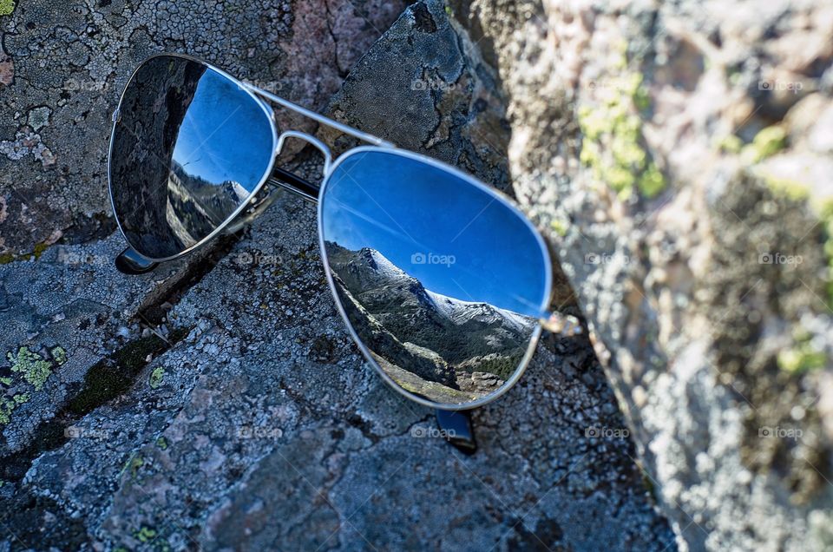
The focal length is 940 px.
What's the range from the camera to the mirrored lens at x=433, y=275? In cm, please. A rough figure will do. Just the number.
23
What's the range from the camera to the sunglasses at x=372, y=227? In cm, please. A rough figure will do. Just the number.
24
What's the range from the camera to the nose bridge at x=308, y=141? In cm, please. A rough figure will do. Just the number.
24
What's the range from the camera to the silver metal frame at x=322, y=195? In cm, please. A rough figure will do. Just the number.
24
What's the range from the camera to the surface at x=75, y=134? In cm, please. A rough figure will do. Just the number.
27
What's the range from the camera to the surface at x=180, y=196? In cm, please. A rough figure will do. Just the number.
25
